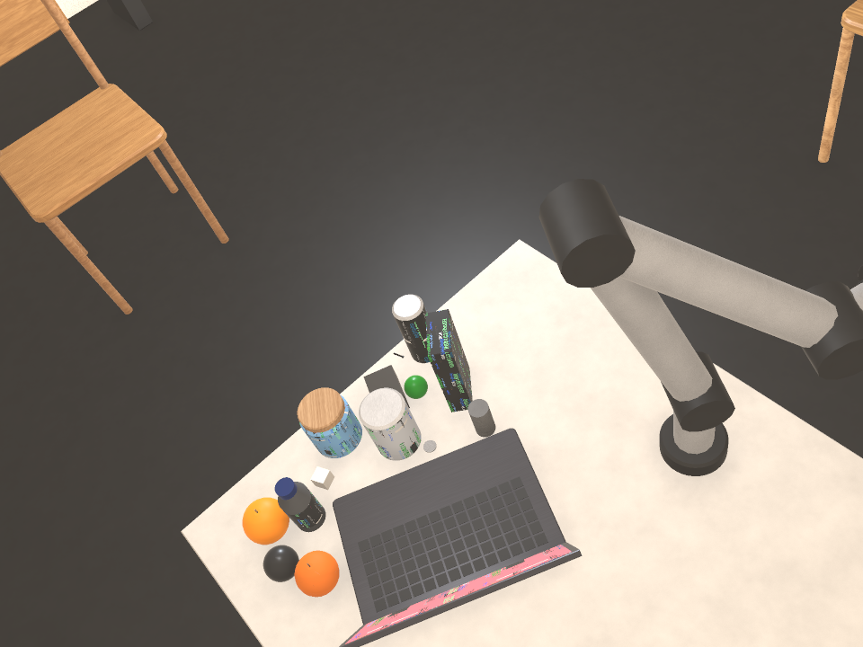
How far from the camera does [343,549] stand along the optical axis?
121.7 cm

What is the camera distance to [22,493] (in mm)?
2251

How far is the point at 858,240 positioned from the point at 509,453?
54.06 inches

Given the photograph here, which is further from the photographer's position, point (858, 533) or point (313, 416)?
point (313, 416)

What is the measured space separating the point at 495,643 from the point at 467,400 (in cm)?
37.2

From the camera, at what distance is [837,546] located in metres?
1.067

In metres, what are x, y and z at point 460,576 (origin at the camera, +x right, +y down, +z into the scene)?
(0.041, 0.359, 1.148)

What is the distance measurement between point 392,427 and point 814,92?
1934 millimetres

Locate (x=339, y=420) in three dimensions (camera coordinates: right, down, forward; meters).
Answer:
(-0.143, 0.150, 1.259)

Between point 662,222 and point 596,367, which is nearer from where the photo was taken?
point 596,367

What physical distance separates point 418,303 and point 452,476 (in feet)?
0.919

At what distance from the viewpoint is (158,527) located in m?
2.083

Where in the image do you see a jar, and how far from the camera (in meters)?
(329, 422), 1.249 meters

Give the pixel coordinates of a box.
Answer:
(449,359)

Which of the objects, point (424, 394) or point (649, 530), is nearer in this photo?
point (649, 530)

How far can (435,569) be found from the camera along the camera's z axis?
1163 mm

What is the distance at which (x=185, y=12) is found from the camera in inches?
143.47

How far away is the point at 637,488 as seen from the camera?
1.177 m

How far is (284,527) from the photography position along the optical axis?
1235 millimetres
